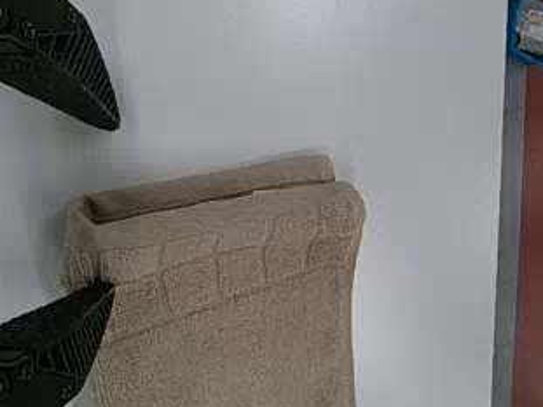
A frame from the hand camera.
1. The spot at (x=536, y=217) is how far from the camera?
Around 1.99 m
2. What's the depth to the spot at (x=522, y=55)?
Around 1.60 m
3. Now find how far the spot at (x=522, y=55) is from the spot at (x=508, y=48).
Around 0.07 m
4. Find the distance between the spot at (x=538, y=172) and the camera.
Around 1.92 m
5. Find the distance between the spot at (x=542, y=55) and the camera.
Around 1.61 m
